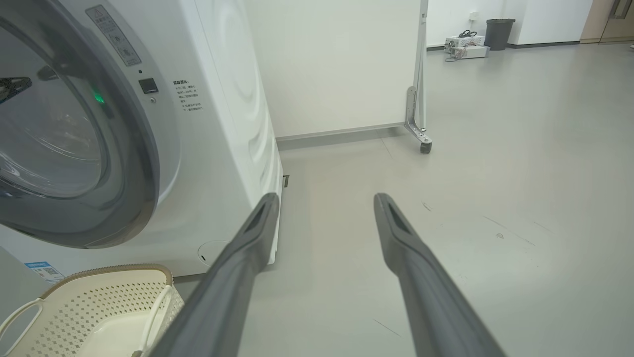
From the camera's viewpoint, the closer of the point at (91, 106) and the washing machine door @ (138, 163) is the point at (91, 106).
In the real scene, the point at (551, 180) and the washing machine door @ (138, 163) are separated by 108.9 cm, point to point.
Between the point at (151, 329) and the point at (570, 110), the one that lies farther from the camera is the point at (570, 110).
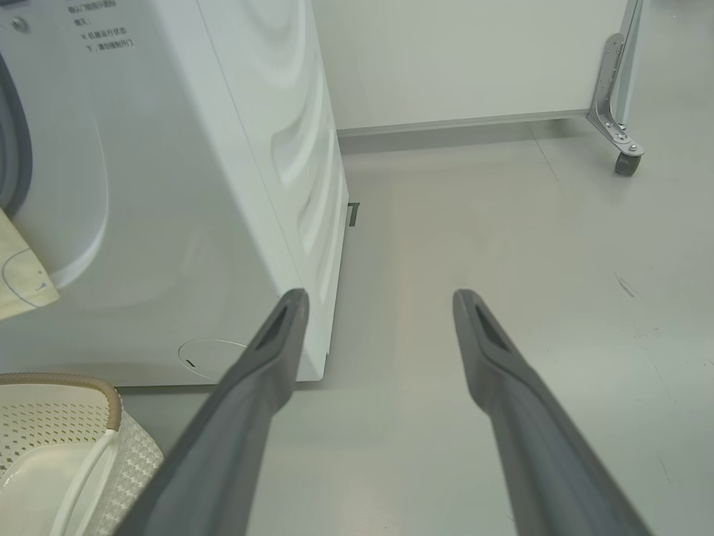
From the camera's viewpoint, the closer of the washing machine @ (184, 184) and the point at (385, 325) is the washing machine @ (184, 184).
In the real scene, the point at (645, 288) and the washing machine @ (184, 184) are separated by 63.1 cm, point to point.
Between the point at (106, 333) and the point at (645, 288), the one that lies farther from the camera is the point at (645, 288).
